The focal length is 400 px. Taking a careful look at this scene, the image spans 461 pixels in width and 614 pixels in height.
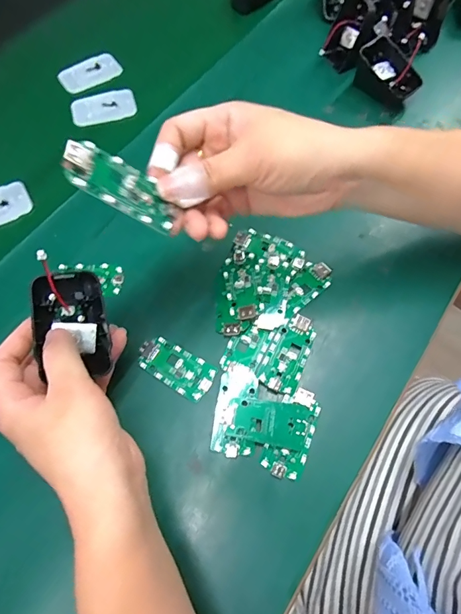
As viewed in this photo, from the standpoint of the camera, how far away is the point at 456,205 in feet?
0.911

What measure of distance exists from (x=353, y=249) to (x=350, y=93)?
8.35 inches

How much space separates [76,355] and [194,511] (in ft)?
0.455

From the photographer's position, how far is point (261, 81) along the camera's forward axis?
1.497ft

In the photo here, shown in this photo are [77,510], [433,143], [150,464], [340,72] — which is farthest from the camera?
[340,72]

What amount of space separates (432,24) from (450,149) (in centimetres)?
31.8

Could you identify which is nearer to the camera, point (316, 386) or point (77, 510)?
point (77, 510)

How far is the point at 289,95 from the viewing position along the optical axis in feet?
1.503

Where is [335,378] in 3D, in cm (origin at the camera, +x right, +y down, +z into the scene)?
(8.3, 5.7, 31.5)

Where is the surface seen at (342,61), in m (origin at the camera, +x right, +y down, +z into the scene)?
(0.129, -0.283, 0.459)

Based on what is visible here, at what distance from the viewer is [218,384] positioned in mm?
310

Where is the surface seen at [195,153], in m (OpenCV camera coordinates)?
(-0.022, -0.096, 0.249)

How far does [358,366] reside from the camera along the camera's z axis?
32.2 cm

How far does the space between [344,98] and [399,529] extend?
1.414 ft

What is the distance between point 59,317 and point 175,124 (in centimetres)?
14.4

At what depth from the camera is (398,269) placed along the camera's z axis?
357mm

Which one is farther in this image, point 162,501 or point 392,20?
point 392,20

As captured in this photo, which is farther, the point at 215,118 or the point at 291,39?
the point at 291,39

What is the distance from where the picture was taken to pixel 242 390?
30.2cm

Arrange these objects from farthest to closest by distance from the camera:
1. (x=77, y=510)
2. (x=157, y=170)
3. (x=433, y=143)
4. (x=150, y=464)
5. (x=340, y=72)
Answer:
1. (x=340, y=72)
2. (x=150, y=464)
3. (x=433, y=143)
4. (x=157, y=170)
5. (x=77, y=510)

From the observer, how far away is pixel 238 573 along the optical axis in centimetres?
26.3

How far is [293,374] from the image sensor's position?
1.020 feet
